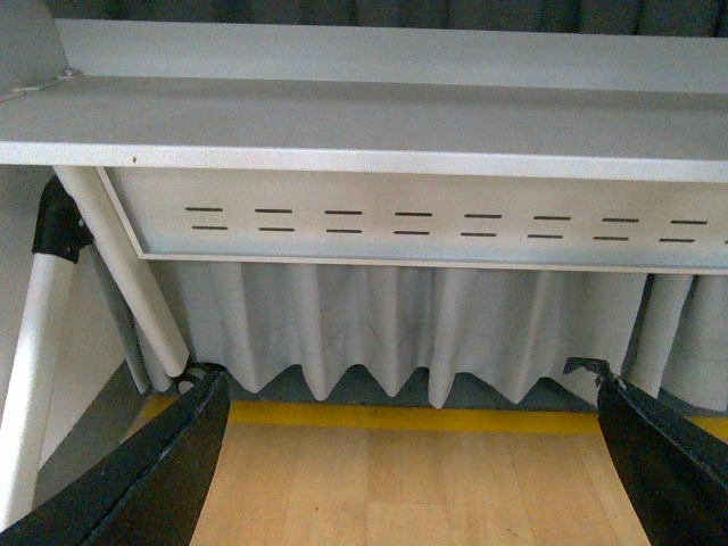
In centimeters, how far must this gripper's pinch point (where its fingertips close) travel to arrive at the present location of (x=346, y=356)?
72.7

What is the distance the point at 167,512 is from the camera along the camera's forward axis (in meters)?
0.075

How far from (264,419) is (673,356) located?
2.342 ft

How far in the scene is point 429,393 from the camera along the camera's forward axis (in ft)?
2.660

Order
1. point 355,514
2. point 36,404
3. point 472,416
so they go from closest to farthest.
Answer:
point 36,404 → point 355,514 → point 472,416

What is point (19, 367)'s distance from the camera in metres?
0.496

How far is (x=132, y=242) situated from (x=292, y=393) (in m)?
0.406

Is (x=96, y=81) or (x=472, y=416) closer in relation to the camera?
(x=96, y=81)

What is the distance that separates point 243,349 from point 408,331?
0.279 metres

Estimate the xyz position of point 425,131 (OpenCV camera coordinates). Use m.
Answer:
(0.060, -0.142, 0.435)

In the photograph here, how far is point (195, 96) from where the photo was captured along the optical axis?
514 millimetres

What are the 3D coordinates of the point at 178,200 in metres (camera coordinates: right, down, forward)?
(-0.235, -0.100, 0.573)

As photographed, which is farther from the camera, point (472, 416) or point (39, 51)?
point (472, 416)

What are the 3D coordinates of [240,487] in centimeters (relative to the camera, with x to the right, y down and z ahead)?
(-19.1, 32.2, 69.9)

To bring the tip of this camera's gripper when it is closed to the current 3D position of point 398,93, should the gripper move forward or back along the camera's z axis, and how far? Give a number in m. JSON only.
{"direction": "forward", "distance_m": 0.445}

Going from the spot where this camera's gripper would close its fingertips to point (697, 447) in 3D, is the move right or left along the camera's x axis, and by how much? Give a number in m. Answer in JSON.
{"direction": "right", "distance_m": 0.045}

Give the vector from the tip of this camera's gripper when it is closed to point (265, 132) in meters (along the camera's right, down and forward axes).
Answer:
(-0.099, -0.157, 0.315)

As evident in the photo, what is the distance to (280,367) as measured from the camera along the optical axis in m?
0.837

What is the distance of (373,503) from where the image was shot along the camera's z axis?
26.87 inches

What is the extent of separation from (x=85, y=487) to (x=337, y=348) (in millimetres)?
737

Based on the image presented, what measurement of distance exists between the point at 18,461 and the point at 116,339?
31.0 centimetres

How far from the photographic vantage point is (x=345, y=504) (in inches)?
26.77

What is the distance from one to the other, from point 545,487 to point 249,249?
58.4 cm

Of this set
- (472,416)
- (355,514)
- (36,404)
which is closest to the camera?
(36,404)

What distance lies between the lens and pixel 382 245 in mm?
625

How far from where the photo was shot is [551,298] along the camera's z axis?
753mm

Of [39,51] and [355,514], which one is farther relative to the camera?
[355,514]
